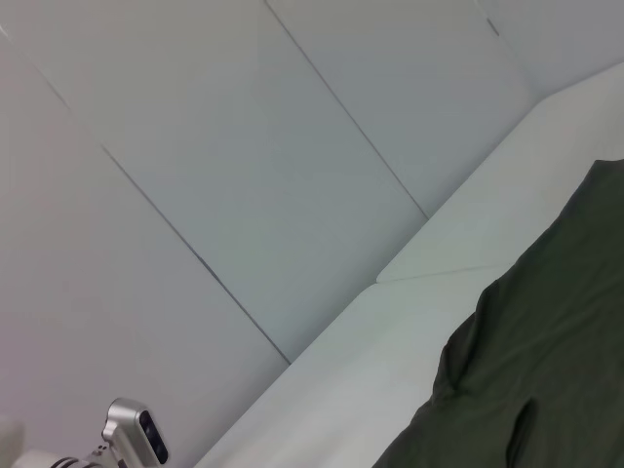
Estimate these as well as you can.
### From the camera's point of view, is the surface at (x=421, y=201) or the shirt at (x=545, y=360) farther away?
surface at (x=421, y=201)

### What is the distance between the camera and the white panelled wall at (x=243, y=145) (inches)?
41.2

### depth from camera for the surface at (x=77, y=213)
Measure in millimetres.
922

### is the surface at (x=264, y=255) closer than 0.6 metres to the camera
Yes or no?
No.

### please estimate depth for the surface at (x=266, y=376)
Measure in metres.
1.026

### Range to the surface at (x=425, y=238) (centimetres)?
107.5

